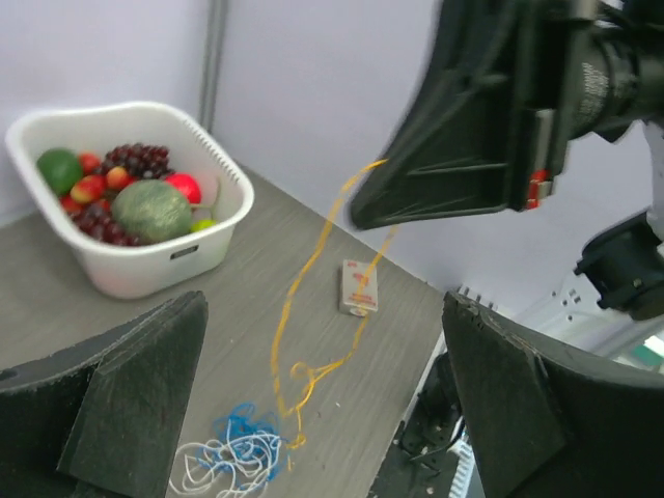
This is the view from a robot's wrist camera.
The small white box at (356, 303) is at a depth of 74 centimetres.
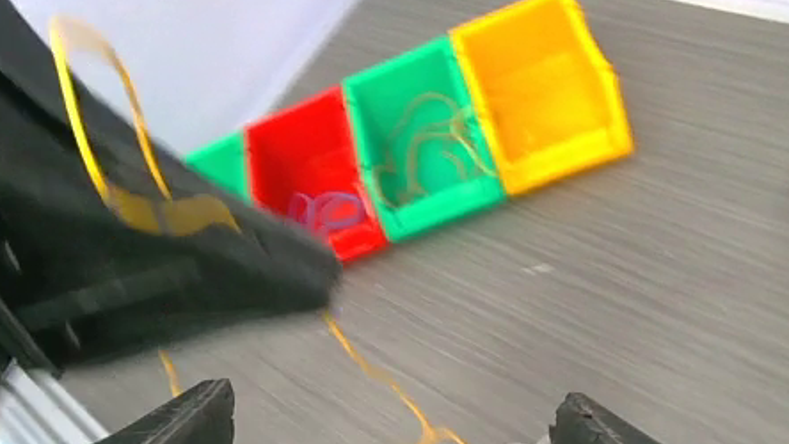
The red plastic bin at (302, 151) is at a depth of 78 centimetres.
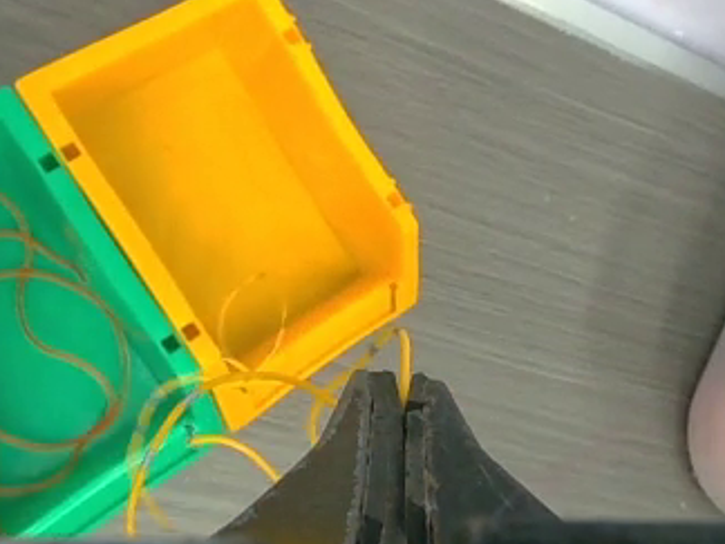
The yellow bin is at a depth of 46 centimetres.
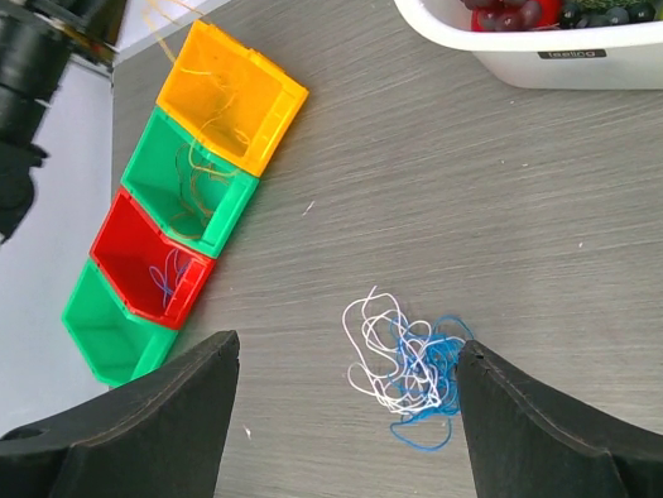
The yellow bin at (227, 94) is at a depth of 69 centimetres.
